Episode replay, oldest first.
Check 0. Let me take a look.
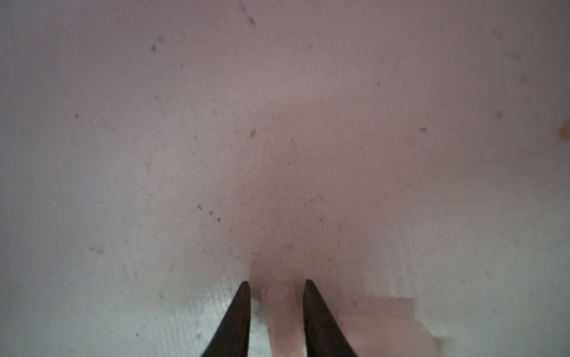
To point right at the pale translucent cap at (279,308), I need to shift 0 cm to the right and 1 cm down.
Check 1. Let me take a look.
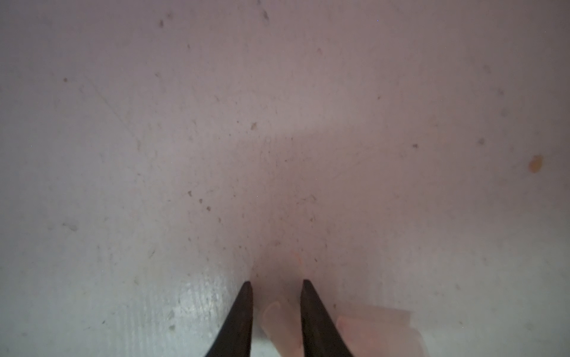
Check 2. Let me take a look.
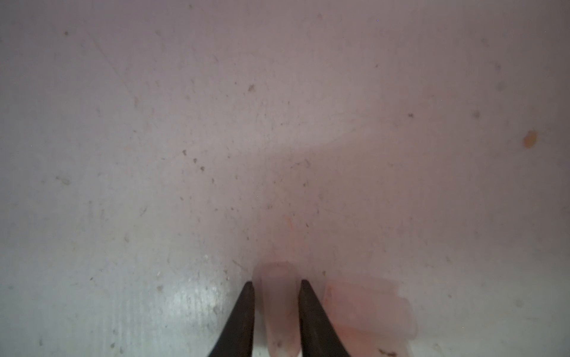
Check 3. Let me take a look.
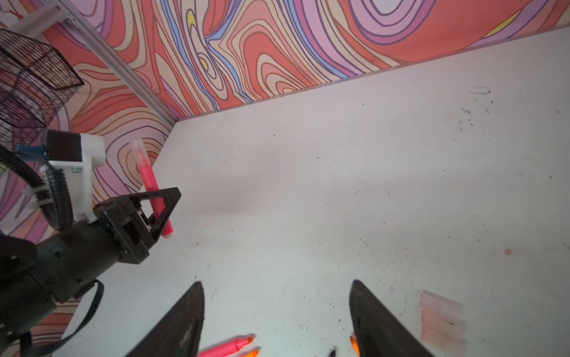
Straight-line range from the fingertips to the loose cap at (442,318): 26 cm.
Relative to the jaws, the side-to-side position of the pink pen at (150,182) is 16 cm to the left.
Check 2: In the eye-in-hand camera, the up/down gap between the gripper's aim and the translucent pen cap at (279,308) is 1 cm down.
